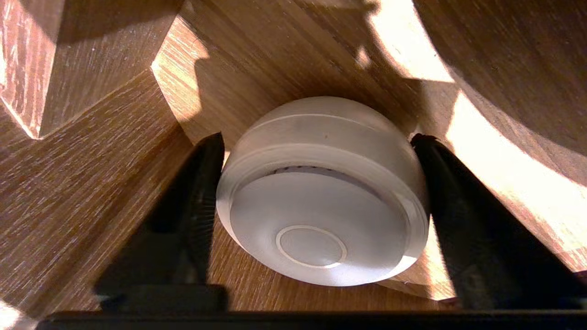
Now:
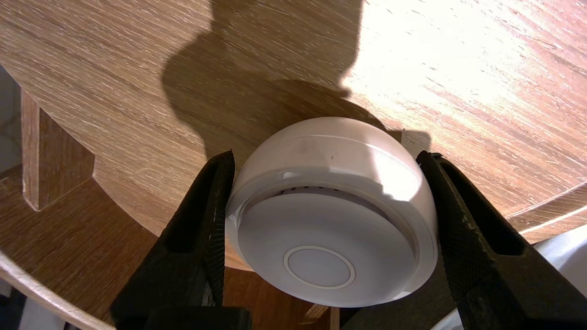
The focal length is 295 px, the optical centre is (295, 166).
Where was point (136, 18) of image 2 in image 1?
out of view
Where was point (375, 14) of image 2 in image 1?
out of view
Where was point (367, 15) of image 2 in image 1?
out of view
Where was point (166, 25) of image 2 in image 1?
out of view
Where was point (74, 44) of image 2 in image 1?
out of view
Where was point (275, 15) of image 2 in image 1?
out of view
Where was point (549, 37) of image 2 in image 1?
out of view
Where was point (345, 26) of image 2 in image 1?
out of view
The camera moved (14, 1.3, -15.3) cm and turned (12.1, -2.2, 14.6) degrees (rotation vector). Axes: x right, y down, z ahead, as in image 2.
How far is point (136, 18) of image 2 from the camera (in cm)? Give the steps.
In image 1: out of view, so can't triangulate
Depth by eye: about 12.9 cm
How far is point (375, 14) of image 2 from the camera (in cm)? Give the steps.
In image 1: out of view, so can't triangulate
Depth by eye: about 11.4 cm
